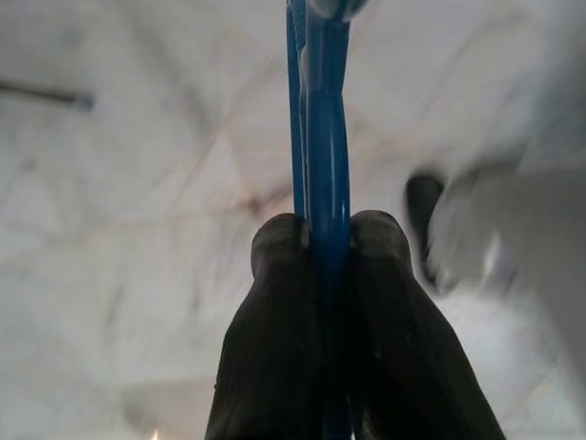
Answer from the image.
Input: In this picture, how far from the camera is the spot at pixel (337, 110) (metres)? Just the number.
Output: 0.075
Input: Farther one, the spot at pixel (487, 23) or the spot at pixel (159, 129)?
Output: spot at pixel (159, 129)
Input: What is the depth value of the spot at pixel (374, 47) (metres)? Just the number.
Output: 0.565
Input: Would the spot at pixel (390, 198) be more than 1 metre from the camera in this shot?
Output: Nope.
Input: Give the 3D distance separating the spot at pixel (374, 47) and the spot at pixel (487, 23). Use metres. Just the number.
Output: 0.158
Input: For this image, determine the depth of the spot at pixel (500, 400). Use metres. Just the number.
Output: 0.611
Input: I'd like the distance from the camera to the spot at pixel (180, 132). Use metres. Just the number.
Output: 0.657
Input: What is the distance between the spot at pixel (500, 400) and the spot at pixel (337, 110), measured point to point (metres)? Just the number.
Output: 0.702
